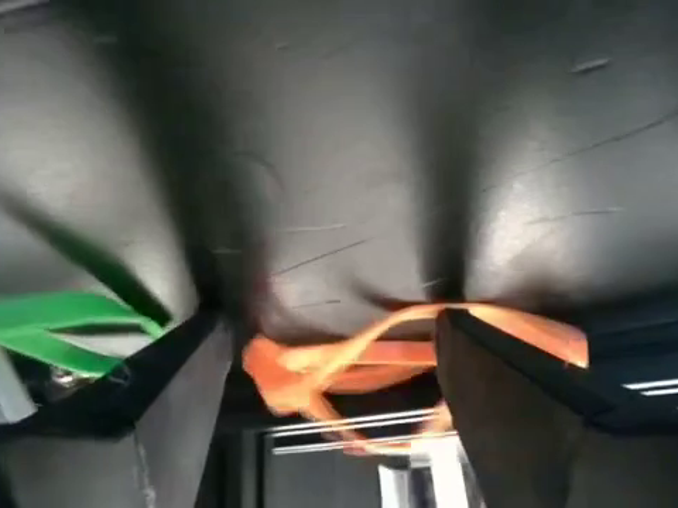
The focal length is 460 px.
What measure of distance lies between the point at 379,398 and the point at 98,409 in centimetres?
9.7

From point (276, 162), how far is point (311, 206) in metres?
0.013

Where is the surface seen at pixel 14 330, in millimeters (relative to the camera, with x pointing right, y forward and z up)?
(-67, 89, -16)

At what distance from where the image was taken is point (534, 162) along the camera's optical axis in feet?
0.217

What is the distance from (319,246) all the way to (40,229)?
4.7 cm

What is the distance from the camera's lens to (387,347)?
124 mm

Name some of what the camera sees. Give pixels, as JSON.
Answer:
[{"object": "orange rubber band", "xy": [413, 346]}]

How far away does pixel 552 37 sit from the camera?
4.9 cm

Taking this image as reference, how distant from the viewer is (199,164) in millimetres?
60

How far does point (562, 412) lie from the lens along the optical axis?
6.6 centimetres

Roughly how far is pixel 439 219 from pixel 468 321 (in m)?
0.030

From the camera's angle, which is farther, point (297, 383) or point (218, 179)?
point (297, 383)

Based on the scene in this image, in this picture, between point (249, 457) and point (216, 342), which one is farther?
point (249, 457)

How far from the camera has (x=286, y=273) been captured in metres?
0.090

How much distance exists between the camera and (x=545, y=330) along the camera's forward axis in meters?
0.114

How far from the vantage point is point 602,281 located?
0.103 meters

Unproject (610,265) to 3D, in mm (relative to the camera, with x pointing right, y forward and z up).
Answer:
(54, 97, -2)

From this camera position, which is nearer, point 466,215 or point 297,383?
point 466,215
